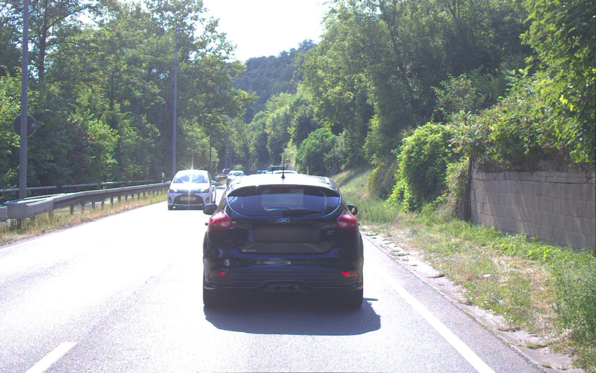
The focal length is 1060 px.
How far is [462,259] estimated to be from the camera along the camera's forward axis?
57.9 ft

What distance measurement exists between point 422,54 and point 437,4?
2570 millimetres

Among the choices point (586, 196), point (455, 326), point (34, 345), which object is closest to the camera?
point (34, 345)

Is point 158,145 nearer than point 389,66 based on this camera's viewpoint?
No

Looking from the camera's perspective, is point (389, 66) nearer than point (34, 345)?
No

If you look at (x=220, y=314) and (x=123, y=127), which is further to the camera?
(x=123, y=127)

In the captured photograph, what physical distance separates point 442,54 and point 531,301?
37.3 m

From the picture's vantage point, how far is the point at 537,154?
1989 centimetres

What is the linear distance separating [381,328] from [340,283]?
2.65 feet

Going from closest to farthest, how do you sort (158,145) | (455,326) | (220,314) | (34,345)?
1. (34,345)
2. (455,326)
3. (220,314)
4. (158,145)

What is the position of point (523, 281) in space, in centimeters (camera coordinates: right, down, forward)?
(310, 133, 1445)

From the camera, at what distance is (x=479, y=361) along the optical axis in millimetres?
8606

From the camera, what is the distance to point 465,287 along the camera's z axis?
14.1 metres

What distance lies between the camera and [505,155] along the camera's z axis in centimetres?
2214

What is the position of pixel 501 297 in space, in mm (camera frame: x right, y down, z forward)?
(2362, 1308, 12245)

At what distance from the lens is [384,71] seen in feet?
160

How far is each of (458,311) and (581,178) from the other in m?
6.60

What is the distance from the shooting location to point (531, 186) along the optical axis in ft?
68.3

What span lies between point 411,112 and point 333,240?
38.1 metres

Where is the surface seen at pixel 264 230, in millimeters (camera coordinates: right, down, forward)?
(-330, 499, 11114)

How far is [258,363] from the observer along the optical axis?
27.7 ft

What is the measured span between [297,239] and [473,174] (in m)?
17.1

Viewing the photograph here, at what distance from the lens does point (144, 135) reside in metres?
70.3
